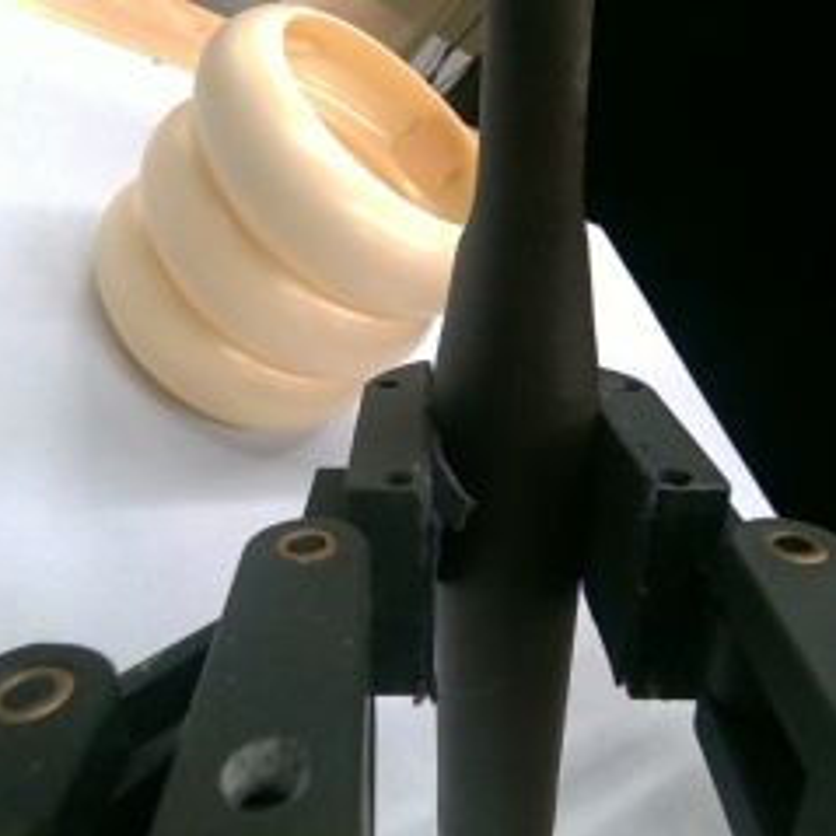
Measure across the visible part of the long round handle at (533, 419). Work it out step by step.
Real span ≈ 1.9 cm
Edge pixels: (435, 419), (592, 419)
Apparent span = 592 − 435 = 157 px
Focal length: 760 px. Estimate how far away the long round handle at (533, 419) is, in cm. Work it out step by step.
Depth = focal length × real span ÷ apparent span = 760 × 1.9 ÷ 157 = 9.2 cm
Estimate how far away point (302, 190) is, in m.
0.18
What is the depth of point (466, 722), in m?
0.10
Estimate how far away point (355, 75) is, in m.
0.25
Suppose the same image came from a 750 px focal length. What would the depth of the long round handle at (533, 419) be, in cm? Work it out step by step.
Depth = focal length × real span ÷ apparent span = 750 × 1.9 ÷ 157 = 9.1 cm
